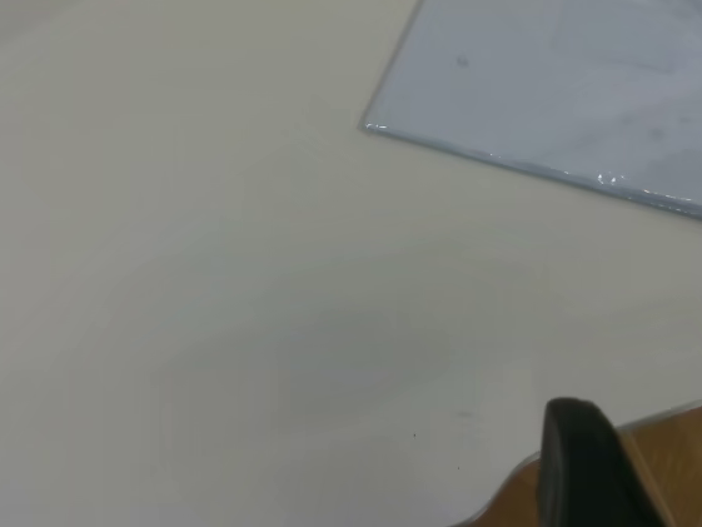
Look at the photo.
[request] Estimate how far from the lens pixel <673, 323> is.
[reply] Looks like 488 mm.
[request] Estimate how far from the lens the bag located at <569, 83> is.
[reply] Looks like 580 mm.
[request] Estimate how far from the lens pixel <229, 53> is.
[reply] Looks like 633 mm.
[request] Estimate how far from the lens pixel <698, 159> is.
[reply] Looks like 536 mm.
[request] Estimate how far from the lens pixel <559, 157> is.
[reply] Looks like 553 mm.
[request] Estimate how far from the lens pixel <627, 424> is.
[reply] Looks like 466 mm.
